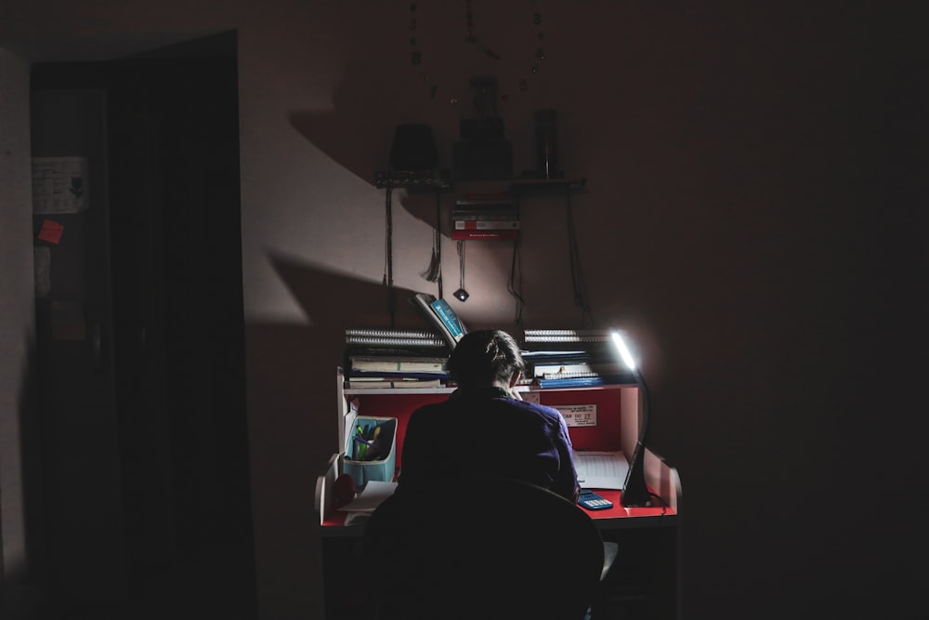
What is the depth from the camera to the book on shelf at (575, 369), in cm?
227.1
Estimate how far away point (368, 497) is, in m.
2.068
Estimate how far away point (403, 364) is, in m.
2.252
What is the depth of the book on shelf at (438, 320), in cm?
230.5
